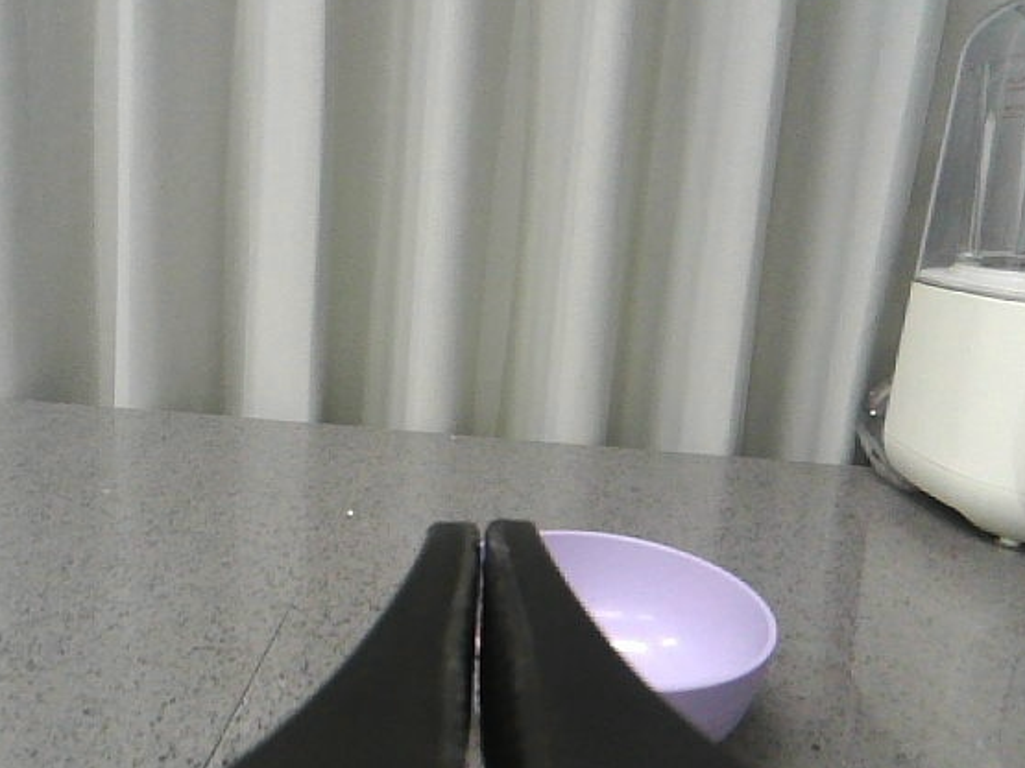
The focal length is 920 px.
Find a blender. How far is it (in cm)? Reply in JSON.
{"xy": [1001, 392], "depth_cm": 60.0}
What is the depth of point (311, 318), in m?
0.782
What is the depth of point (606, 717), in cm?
7.4
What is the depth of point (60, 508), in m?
0.569
